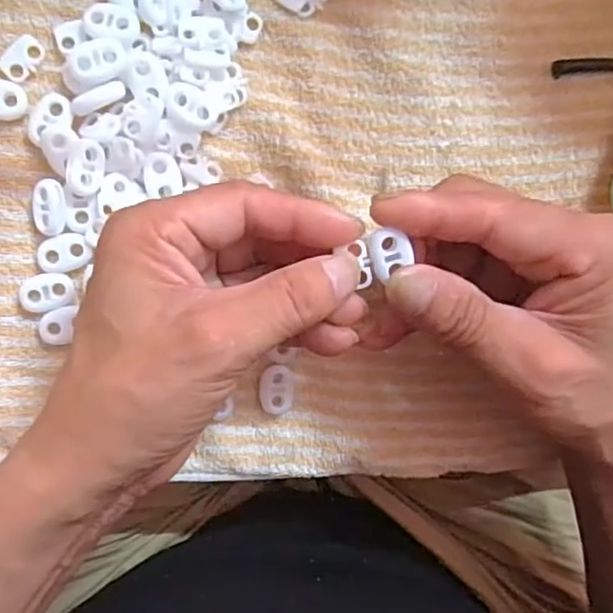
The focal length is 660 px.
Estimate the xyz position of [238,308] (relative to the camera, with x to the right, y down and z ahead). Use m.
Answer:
(-0.022, 0.001, 0.209)

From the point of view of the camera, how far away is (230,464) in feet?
0.965

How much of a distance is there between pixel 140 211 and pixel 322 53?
0.387 feet

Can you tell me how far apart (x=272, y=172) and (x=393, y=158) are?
0.056 meters

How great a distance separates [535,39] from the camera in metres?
0.312

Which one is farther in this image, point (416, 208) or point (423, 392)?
point (423, 392)

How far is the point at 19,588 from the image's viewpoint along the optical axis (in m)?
0.222

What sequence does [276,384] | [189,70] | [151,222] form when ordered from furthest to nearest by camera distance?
[276,384] → [189,70] → [151,222]

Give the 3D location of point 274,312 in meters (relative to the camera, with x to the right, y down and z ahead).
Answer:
(-0.011, 0.002, 0.213)

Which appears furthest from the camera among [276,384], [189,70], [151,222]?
[276,384]

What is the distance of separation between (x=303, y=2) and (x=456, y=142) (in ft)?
0.297

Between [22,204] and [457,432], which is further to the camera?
[457,432]

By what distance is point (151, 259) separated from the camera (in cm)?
21.6

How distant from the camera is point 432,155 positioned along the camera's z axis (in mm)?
305

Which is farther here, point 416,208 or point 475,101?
point 475,101

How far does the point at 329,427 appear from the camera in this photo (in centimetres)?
30.4

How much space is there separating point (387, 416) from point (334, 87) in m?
0.151

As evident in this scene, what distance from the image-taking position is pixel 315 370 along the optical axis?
29.7 cm

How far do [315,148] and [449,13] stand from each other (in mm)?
84

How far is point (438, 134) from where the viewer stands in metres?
0.305

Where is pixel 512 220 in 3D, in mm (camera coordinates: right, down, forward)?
(69, -29, 231)

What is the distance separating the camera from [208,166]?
0.278 meters

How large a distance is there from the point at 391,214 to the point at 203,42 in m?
0.105
